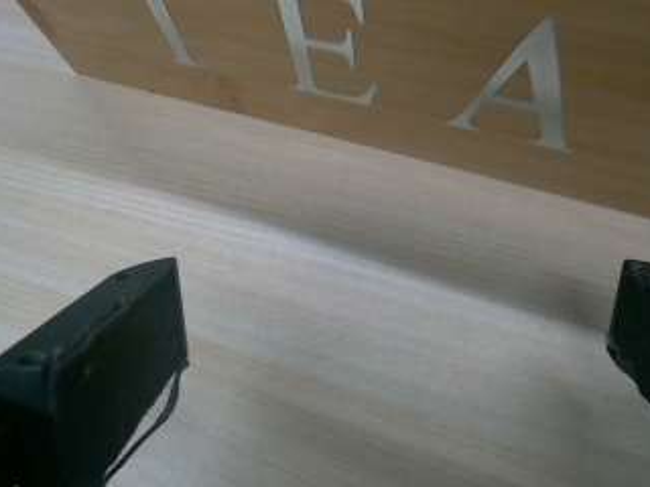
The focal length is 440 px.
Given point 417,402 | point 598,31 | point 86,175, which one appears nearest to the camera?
point 598,31

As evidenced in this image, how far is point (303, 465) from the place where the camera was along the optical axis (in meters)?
0.105

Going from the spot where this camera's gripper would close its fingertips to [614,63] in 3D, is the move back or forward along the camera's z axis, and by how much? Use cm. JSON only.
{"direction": "back", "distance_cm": 2.6}

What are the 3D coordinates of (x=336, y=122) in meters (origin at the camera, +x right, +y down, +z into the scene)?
(0.004, -0.038, 0.141)

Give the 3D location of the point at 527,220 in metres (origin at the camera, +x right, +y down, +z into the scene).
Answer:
(0.059, -0.007, 0.124)

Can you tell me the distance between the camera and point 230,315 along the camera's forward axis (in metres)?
0.125

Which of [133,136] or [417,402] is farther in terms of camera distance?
[133,136]

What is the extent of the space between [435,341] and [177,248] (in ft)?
0.265

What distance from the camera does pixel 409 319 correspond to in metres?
0.116

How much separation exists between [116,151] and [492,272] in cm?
13.2

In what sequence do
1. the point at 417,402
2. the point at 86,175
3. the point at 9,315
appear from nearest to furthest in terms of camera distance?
the point at 417,402
the point at 9,315
the point at 86,175

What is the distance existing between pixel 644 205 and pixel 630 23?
0.058 m

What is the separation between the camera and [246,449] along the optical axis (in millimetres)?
108

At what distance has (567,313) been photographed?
0.363 feet

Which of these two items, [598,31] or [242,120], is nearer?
[598,31]

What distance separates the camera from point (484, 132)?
117 mm

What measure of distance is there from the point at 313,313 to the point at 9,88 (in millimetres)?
159

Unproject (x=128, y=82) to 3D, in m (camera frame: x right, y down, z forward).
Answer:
(-0.073, -0.061, 0.171)

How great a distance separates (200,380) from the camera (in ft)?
0.387

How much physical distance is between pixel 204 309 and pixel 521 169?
0.324 ft

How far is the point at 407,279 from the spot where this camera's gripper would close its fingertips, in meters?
0.012

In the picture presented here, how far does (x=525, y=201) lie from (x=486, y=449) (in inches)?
2.74

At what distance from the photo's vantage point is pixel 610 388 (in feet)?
0.332

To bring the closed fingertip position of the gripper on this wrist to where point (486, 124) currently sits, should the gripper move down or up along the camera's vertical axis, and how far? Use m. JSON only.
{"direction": "up", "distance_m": 0.038}

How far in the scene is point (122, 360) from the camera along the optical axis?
69 millimetres

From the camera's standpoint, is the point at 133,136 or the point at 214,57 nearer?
the point at 214,57

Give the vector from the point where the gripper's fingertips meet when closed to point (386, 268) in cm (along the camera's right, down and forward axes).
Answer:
(0.1, 0.1, 1.3)
